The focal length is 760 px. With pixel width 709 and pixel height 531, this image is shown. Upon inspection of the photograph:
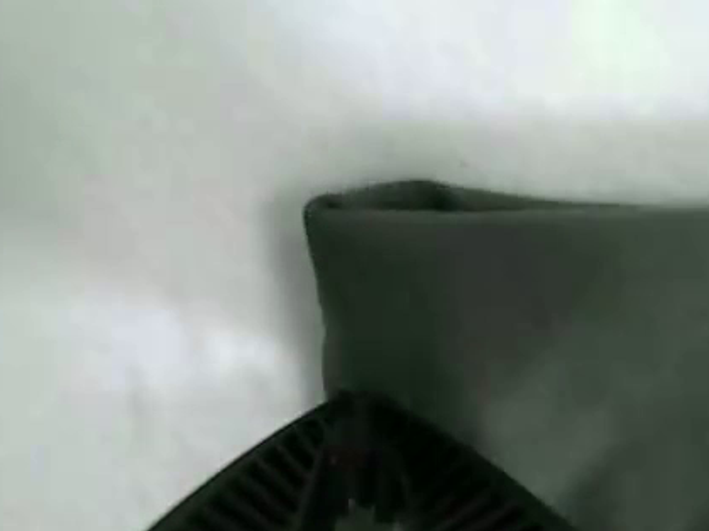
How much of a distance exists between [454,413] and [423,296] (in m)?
0.03

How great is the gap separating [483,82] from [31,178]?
0.236 feet

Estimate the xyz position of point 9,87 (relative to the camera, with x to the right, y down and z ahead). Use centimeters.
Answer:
(-5.1, -2.6, 11.9)

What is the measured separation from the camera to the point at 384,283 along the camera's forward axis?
12.6 cm

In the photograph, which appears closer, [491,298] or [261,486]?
[261,486]

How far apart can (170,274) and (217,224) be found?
0.01 meters

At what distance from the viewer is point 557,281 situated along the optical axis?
12.4 cm

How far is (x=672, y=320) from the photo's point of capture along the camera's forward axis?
12.5 centimetres

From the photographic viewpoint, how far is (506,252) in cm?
12.2

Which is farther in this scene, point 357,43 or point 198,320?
point 198,320

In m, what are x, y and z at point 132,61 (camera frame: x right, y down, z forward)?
(-0.032, -0.029, 0.116)

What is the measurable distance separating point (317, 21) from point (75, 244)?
0.06 metres

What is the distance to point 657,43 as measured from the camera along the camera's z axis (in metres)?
0.11

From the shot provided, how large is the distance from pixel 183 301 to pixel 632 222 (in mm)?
76

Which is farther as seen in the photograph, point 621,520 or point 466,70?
point 621,520

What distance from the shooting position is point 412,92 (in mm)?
114

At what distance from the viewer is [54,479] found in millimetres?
155

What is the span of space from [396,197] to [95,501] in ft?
0.30

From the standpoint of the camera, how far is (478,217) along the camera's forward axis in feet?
0.40

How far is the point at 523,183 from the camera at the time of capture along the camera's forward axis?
0.12 m

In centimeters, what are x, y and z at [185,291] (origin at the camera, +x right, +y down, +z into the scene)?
(-2.9, 0.5, 13.3)
